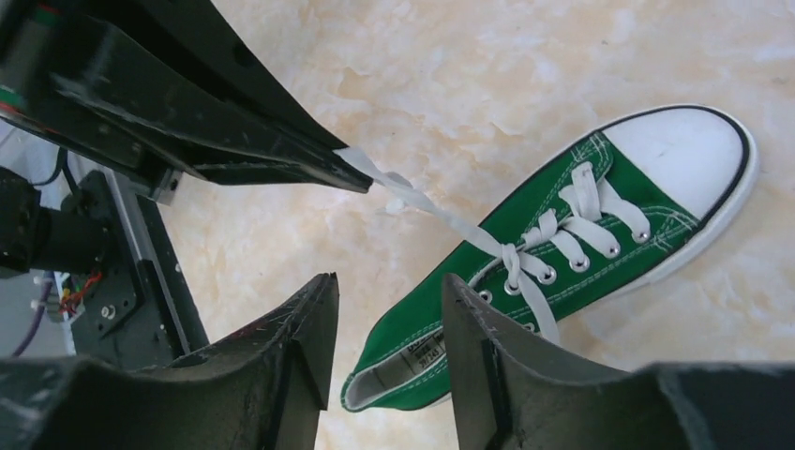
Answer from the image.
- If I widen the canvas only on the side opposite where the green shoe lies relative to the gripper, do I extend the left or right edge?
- left
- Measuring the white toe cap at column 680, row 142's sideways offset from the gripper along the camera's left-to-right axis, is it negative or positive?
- positive
